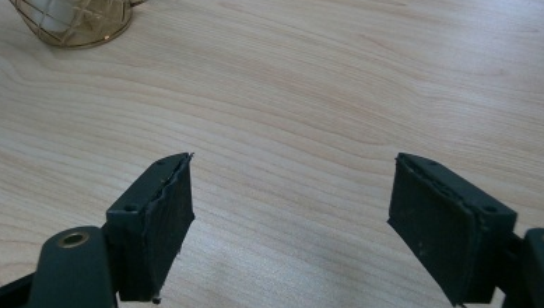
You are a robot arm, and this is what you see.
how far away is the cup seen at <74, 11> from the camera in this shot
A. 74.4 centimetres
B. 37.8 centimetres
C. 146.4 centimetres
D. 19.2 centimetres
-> D
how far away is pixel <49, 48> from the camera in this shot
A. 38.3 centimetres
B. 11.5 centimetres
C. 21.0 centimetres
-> C
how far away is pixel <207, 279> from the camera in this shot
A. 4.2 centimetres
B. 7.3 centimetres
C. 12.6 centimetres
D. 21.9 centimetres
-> C
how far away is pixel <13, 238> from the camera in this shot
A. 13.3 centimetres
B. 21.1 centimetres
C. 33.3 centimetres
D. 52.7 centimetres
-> A
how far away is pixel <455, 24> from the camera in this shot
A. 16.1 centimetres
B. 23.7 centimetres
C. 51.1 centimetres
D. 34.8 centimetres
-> B
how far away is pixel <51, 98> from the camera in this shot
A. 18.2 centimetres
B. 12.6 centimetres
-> A
